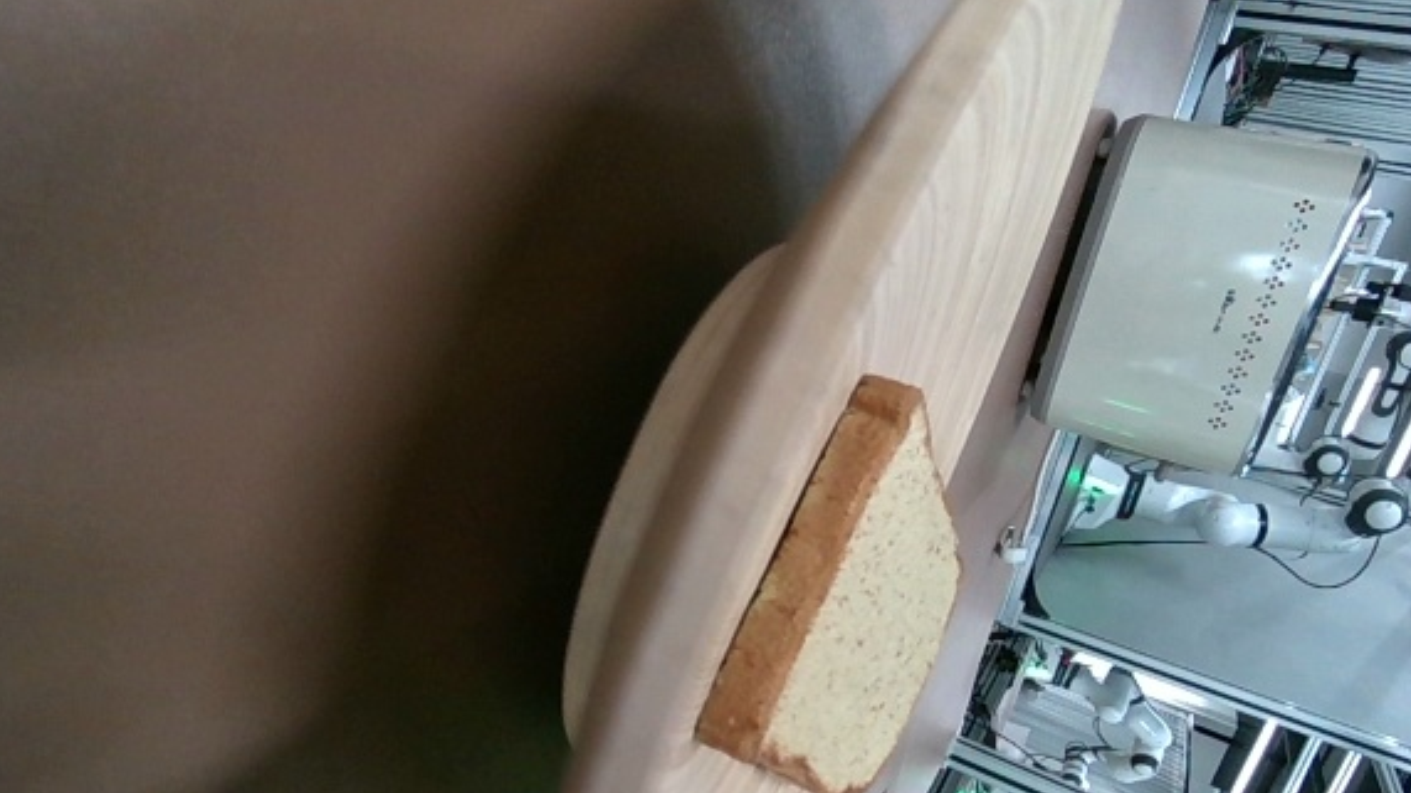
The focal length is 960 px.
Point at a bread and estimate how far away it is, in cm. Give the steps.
Position in the image: (858, 596)
Edge pixels: (774, 775), (928, 449)
Size in the image = sqrt((928 - 774)**2 + (775 - 449)**2) = 361 px
Real size ~ 5.8 cm
Depth = focal length * real size / size in the image = 960 * 5.8 / 361 = 15.4 cm
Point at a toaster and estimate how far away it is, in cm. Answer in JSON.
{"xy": [1204, 285], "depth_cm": 69.5}
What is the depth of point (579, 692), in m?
0.159
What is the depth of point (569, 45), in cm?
14.1
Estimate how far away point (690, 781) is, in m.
0.146
